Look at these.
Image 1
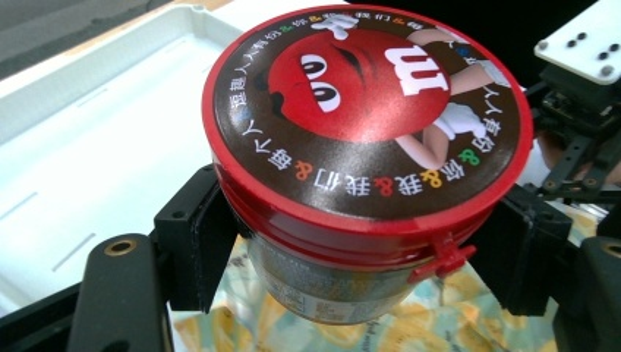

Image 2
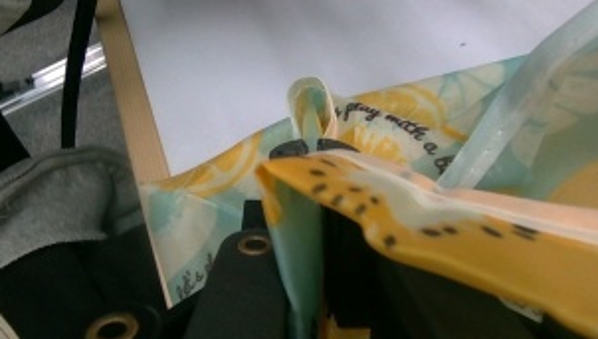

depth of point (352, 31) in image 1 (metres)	0.080
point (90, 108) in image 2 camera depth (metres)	0.990
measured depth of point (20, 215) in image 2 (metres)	0.263
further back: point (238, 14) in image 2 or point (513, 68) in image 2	point (238, 14) in image 2
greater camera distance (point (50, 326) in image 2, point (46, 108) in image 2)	point (46, 108) in image 2
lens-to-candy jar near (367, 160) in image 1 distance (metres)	0.058
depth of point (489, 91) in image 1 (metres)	0.069
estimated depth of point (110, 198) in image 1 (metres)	0.268
